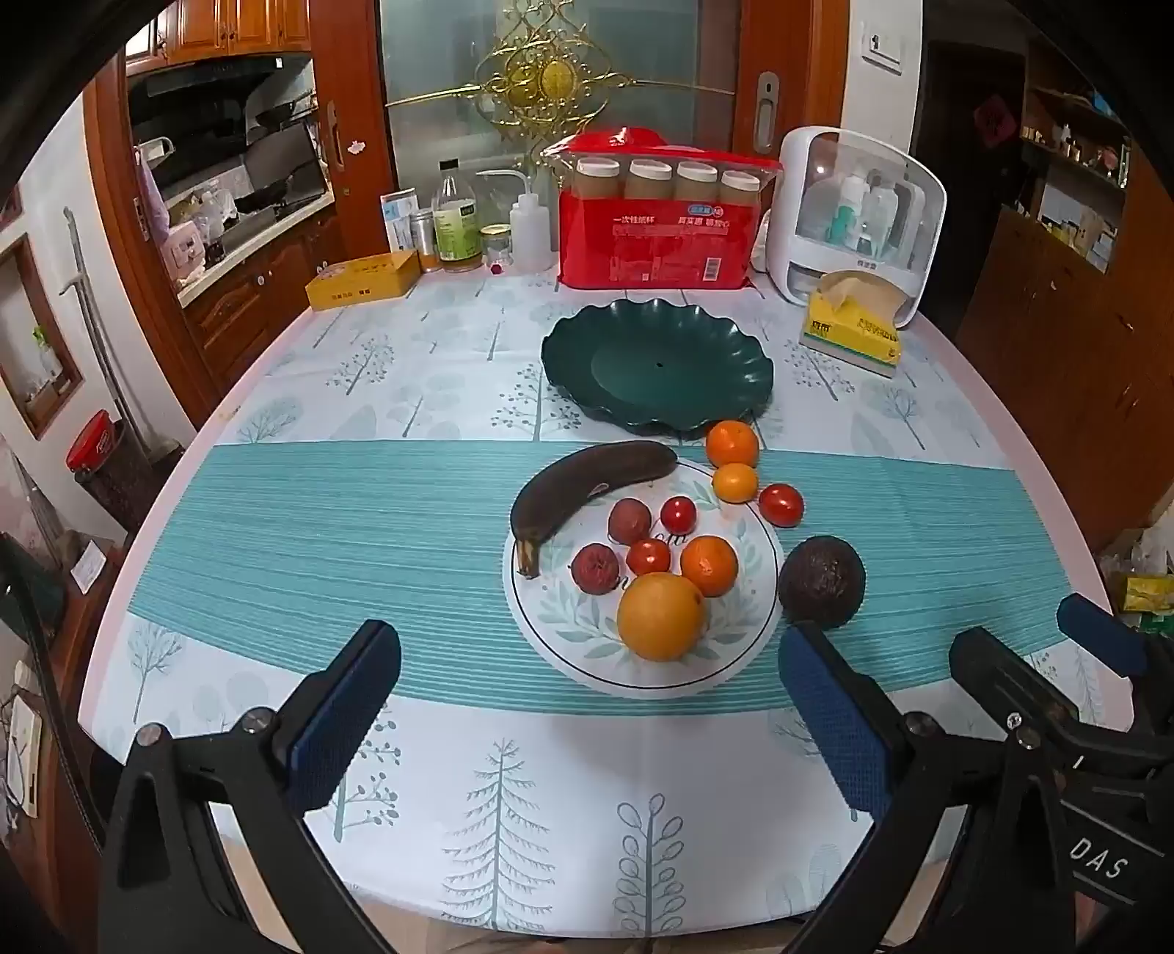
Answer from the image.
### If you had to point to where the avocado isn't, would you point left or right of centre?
left

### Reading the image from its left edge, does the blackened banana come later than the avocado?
no

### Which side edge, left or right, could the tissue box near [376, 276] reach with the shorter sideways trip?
left

